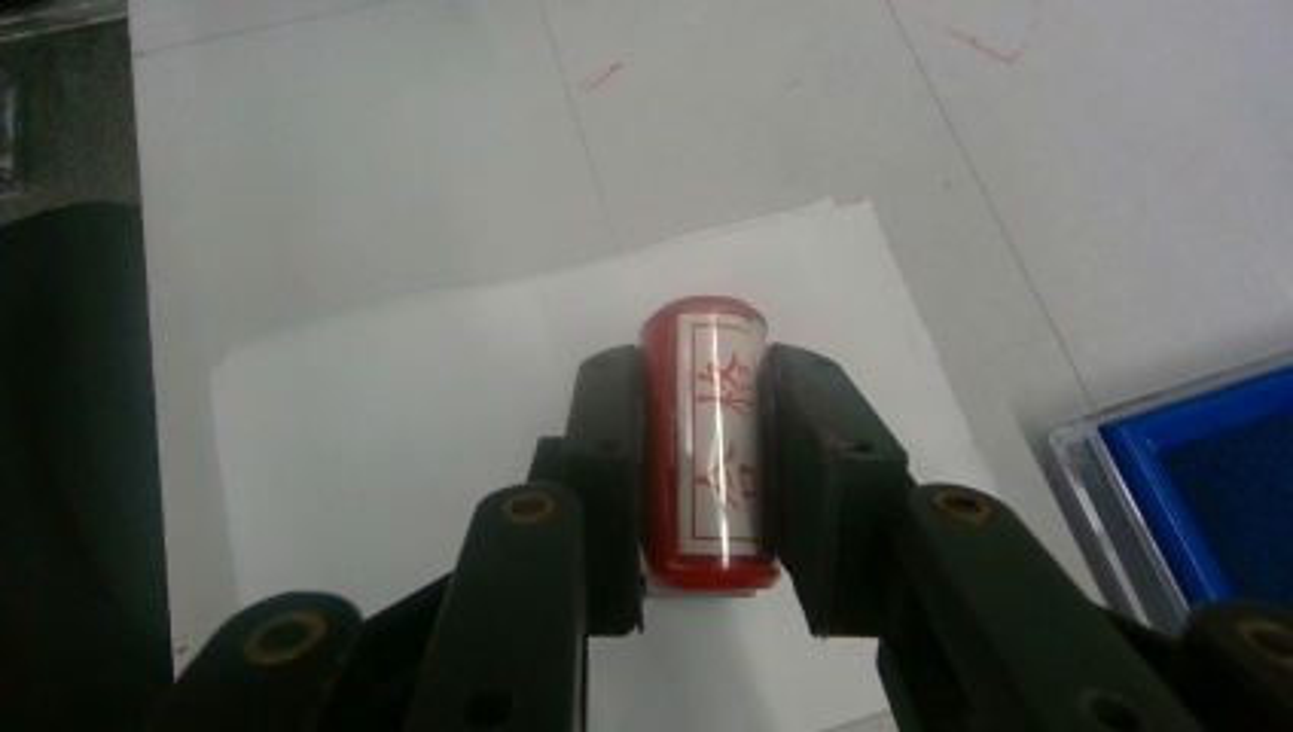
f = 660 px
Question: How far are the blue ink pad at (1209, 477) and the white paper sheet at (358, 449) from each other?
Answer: About 17.0 cm.

